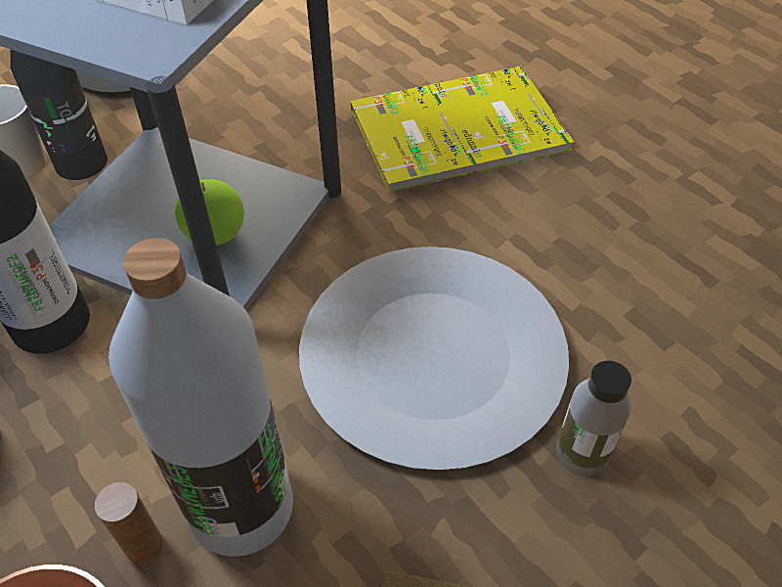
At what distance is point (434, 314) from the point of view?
2.584ft

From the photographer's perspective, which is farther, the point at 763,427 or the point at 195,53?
the point at 763,427

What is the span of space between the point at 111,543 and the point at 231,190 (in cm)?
35.4

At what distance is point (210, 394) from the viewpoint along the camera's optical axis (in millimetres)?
463

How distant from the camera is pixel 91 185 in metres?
0.90

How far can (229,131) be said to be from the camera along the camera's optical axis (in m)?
0.97

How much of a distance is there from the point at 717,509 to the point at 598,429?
0.14 m

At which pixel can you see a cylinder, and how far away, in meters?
(129,521), 0.583 meters

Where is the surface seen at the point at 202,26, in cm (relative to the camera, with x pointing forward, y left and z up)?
(59.4, 14.0, 19.8)

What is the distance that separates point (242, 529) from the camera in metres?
0.60

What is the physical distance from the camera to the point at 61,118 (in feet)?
2.79

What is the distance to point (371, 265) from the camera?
81.5cm

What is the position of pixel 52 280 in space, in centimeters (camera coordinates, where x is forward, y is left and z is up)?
(71.4, 30.2, 1.2)

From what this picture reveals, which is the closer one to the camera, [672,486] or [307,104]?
[672,486]

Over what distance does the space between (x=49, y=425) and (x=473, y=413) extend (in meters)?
0.38

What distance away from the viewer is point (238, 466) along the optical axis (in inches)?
21.07

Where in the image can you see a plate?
(434, 358)

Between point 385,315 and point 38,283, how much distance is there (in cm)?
31.7

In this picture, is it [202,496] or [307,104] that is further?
[307,104]
